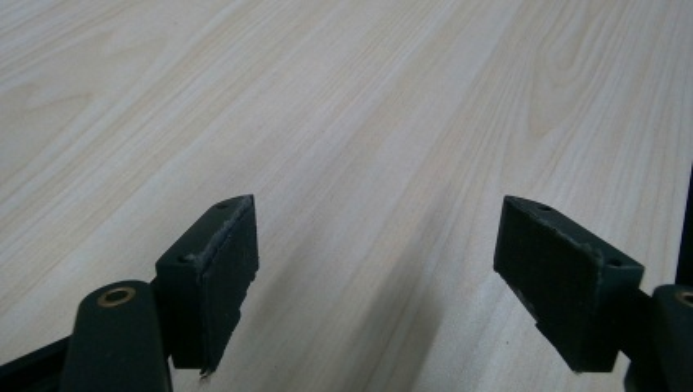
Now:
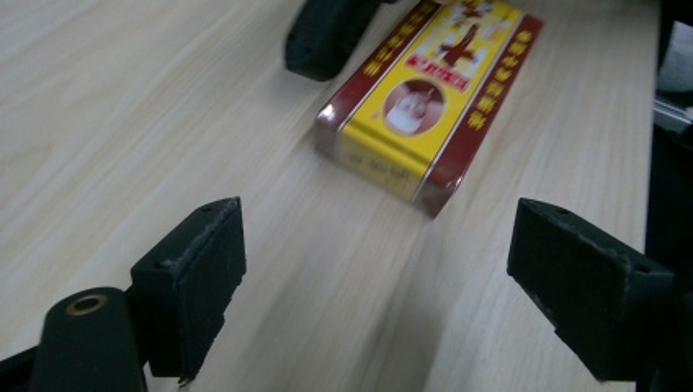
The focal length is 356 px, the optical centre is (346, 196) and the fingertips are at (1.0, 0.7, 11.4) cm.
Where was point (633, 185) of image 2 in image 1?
[674, 183]
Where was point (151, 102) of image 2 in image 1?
[190, 57]
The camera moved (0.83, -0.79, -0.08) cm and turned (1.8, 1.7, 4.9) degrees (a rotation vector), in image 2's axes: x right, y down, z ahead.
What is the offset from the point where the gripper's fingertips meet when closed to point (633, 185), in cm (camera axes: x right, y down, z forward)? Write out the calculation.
Same point in image 1: (674, 183)
Lens distortion: small
Corrected for the turn = (674, 183) rotated by (-1.8, -1.7, -4.9) degrees = (653, 168)
Disparity in x = 653 - 633 = 20 px
Pixels from centre = 653 - 346 = 307 px
Depth = (focal length * move right - pixels from centre * move ahead) / disparity = (356 * 0.83 - 307 * (-0.08)) / 20 = (295.48 - (-24.56)) / 20 = 320.04 / 20 = 16.0 cm
Right of the camera = (x - centre x) * depth / focal length = (633 - 346) * 16.0 / 356 = 12.9 cm
Down from the camera = (y - centre y) * depth / focal length = (185 - 196) * 16.0 / 356 = -0.5 cm
Offset = (right, down, depth) - fingertips = (12.9, -0.5, 16.0) - (1.0, 0.7, 11.4) = (11.9, -1.2, 4.6) cm
Is that point where the fingertips would close? no
